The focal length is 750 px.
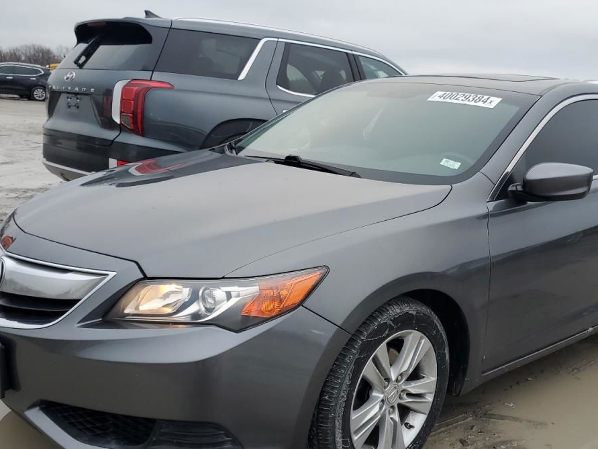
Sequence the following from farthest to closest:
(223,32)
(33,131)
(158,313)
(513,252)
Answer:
(33,131) → (223,32) → (513,252) → (158,313)

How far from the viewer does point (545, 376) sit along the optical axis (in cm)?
398

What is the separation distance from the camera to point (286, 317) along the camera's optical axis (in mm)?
2354

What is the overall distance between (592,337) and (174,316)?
129 inches

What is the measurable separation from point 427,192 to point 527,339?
0.89 m

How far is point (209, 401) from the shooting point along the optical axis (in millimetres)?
2269

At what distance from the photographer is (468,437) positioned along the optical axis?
10.6 feet

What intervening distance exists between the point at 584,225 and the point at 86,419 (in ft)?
7.84

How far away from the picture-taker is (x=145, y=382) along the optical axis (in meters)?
2.27

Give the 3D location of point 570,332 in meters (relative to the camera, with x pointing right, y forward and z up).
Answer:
(1.34, 3.60, -0.53)

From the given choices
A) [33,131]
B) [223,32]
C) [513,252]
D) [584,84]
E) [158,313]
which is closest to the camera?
[158,313]

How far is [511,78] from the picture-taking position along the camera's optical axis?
398 cm

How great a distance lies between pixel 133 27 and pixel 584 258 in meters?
3.91

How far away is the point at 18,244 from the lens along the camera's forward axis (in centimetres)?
270

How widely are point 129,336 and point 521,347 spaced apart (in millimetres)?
1816

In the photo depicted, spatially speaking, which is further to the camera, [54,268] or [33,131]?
[33,131]

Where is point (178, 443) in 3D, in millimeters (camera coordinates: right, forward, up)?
(-375, 2351, -687)

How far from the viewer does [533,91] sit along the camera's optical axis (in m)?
3.62

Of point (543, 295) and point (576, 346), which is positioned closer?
point (543, 295)

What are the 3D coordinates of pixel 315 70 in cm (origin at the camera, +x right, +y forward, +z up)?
(15, 659, 134)

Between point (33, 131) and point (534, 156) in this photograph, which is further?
point (33, 131)

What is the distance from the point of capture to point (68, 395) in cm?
237

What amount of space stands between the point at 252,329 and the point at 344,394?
448 millimetres
